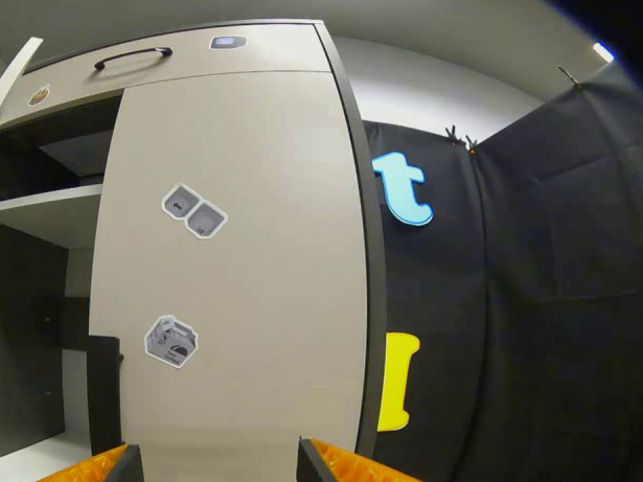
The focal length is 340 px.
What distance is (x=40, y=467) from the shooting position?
9.11 inches

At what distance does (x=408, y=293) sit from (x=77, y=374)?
2.597 feet

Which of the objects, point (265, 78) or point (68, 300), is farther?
point (68, 300)

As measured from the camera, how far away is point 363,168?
0.298 meters

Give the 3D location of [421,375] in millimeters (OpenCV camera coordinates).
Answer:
(291, 378, 795)

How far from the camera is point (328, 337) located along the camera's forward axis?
9.93 inches

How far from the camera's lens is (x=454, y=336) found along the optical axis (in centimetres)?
85.0

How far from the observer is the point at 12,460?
0.212m

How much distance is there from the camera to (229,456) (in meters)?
0.212

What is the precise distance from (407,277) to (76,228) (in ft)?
2.500

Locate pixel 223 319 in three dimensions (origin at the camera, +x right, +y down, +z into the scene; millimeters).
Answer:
(-76, 70, 245)

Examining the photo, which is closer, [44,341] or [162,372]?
[162,372]

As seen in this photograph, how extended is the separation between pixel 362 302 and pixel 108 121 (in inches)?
16.89

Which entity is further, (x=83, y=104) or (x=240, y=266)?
(x=83, y=104)

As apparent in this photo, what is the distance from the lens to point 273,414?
22.8 centimetres

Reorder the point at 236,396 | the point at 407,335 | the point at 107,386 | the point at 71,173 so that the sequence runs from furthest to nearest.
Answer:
the point at 407,335, the point at 71,173, the point at 236,396, the point at 107,386

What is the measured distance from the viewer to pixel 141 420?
0.208 metres

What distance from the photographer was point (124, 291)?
0.240 metres

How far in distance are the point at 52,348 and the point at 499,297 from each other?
1.127m

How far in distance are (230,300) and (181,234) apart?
7.7 centimetres

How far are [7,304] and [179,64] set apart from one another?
460 millimetres

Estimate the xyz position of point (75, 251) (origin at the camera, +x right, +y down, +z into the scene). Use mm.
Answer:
(-454, 6, 501)

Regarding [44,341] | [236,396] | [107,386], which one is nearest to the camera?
[107,386]
